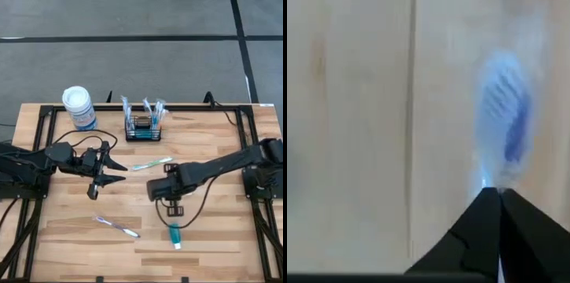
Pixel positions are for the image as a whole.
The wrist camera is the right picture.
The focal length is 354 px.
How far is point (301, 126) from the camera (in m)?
0.181
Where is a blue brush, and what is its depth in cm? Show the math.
Pixel: (502, 124)
Edges: (476, 119), (530, 119)
Span in pixels = 530 - 476 = 54 px
Actual span ~ 2.9 cm
Depth = focal length * actual span / span in pixels = 354 * 2.9 / 54 = 19.0 cm
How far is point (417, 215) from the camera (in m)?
0.197
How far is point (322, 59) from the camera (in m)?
0.175
